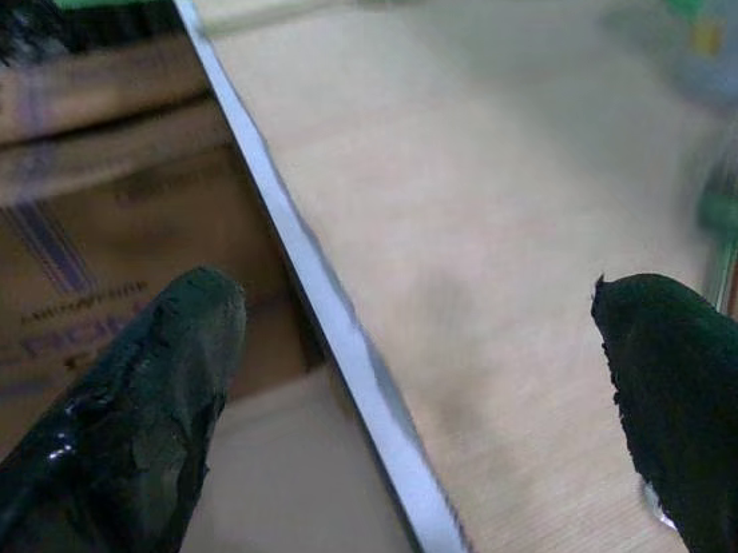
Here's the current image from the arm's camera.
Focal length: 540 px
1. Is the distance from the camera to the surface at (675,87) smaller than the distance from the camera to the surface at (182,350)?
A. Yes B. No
B
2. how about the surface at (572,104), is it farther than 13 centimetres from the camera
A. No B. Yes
B
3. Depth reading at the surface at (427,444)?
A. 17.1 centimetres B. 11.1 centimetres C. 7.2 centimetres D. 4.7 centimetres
A
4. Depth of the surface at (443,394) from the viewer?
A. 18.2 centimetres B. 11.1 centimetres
A
